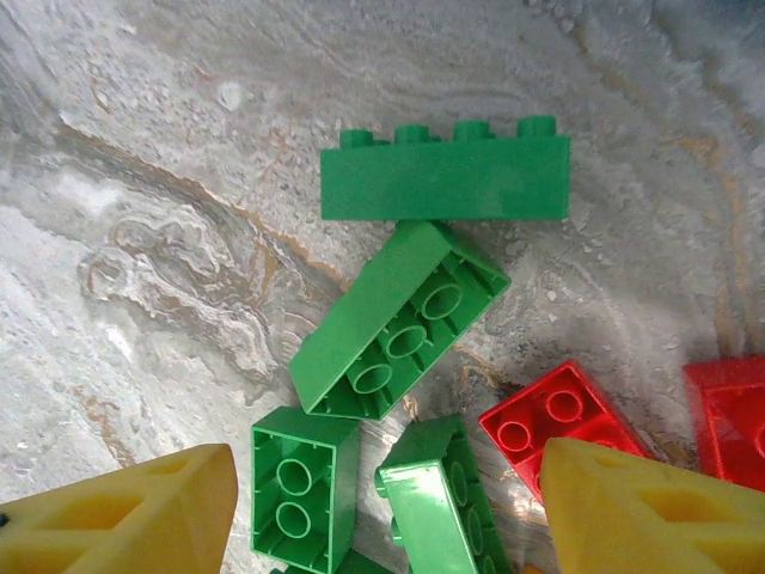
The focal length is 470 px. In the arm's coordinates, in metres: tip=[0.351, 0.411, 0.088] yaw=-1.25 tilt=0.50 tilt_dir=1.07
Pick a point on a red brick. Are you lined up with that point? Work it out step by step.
Red brick: at (562, 417)
Spot straight below the gripper: (457, 377)
Gap right in the picture ~ 0.032 m
Gap up in the picture ~ -0.003 m
Picture right, in the arm's axes = (cos(yaw), sin(yaw)) = (cos(-1.25), sin(-1.25)) = (0.315, -0.949)
Picture up, in the arm's axes = (-sin(yaw), cos(yaw)) = (0.949, 0.315)
Move = gap right * picture right + gap up * picture up = 0.032 * (0.315, -0.949) + (-0.003) * (0.949, 0.315) = (0.007, -0.031) m
Goal = tip + move = (0.351, 0.411) + (0.007, -0.031) = (0.358, 0.380) m
Length of the move = sqrt(0.007**2 + (-0.031)**2) = 0.032 m
Lined up (within 0.02 m)? 0.032 >= 0.02, so no
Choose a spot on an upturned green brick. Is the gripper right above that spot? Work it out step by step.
Upturned green brick: at (401, 321)
Spot straight below the gripper: (457, 377)
Gap right in the picture ~ -0.010 m
Gap up in the picture ~ 0.022 m
Picture right, in the arm's axes = (cos(yaw), sin(yaw)) = (cos(-1.25), sin(-1.25)) = (0.315, -0.949)
Picture up, in the arm's axes = (-sin(yaw), cos(yaw)) = (0.949, 0.315)
Move = gap right * picture right + gap up * picture up = -0.010 * (0.315, -0.949) + 0.022 * (0.949, 0.315) = (0.018, 0.016) m
Goal = tip + move = (0.351, 0.411) + (0.018, 0.016) = (0.369, 0.427) m
Length of the move = sqrt(0.018**2 + 0.016**2) = 0.024 m
Lined up (within 0.02 m)? 0.024 >= 0.02, so no
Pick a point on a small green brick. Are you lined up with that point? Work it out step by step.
Small green brick: at (306, 477)
Spot straight below the gripper: (457, 377)
Gap right in the picture ~ -0.050 m
Gap up in the picture ~ -0.035 m
Picture right, in the arm's axes = (cos(yaw), sin(yaw)) = (cos(-1.25), sin(-1.25)) = (0.315, -0.949)
Picture up, in the arm's axes = (-sin(yaw), cos(yaw)) = (0.949, 0.315)
Move = gap right * picture right + gap up * picture up = -0.050 * (0.315, -0.949) + (-0.035) * (0.949, 0.315) = (-0.049, 0.036) m
Goal = tip + move = (0.351, 0.411) + (-0.049, 0.036) = (0.302, 0.447) m
Length of the move = sqrt((-0.049)**2 + 0.036**2) = 0.061 m
Lined up (within 0.02 m)? 0.061 >= 0.02, so no
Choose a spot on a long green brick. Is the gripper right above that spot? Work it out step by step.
Long green brick: at (444, 181)
Spot straight below the gripper: (457, 377)
Gap right in the picture ~ 0.004 m
Gap up in the picture ~ 0.059 m
Picture right, in the arm's axes = (cos(yaw), sin(yaw)) = (cos(-1.25), sin(-1.25)) = (0.315, -0.949)
Picture up, in the arm's axes = (-sin(yaw), cos(yaw)) = (0.949, 0.315)
Move = gap right * picture right + gap up * picture up = 0.004 * (0.315, -0.949) + 0.059 * (0.949, 0.315) = (0.057, 0.015) m
Goal = tip + move = (0.351, 0.411) + (0.057, 0.015) = (0.408, 0.426) m
Length of the move = sqrt(0.057**2 + 0.015**2) = 0.059 m
Lined up (within 0.02 m)? 0.059 >= 0.02, so no
